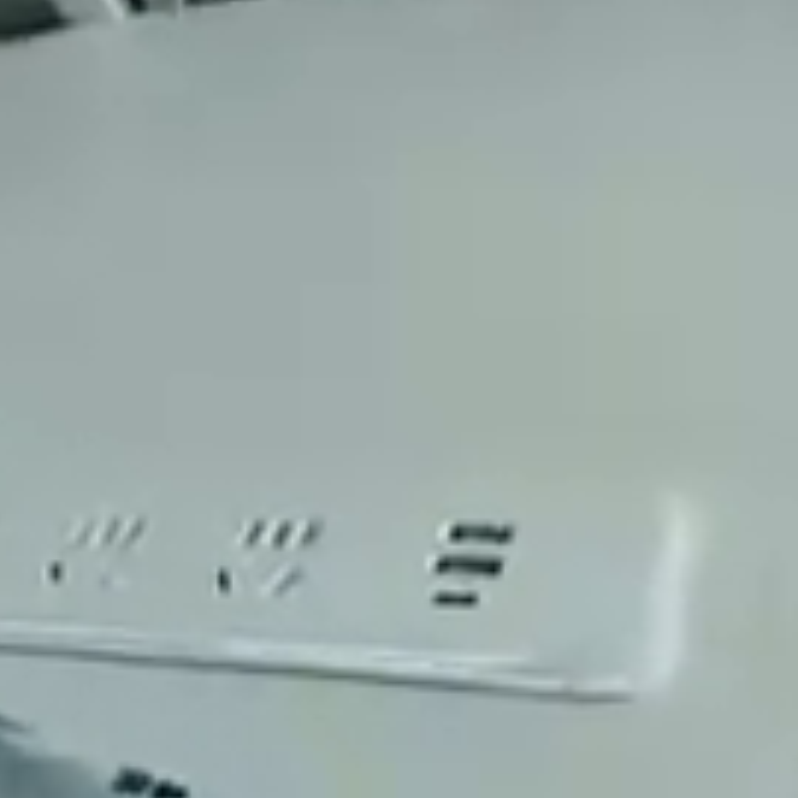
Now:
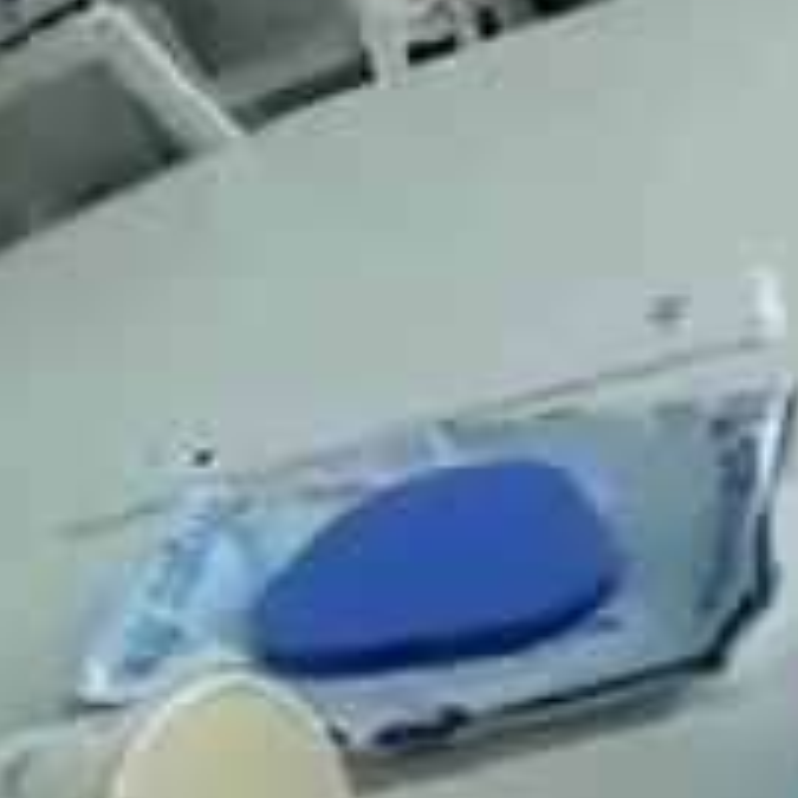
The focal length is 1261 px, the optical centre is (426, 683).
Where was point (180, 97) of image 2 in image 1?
out of view
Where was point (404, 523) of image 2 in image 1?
out of view
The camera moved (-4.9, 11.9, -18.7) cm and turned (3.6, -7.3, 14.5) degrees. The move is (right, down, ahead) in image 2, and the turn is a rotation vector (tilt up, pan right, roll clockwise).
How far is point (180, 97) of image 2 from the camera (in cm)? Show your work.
Match in image 1: out of view, so can't triangulate
Depth ≈ 97.1 cm
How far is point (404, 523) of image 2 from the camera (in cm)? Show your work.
Match in image 1: out of view, so can't triangulate
Depth ≈ 37.5 cm
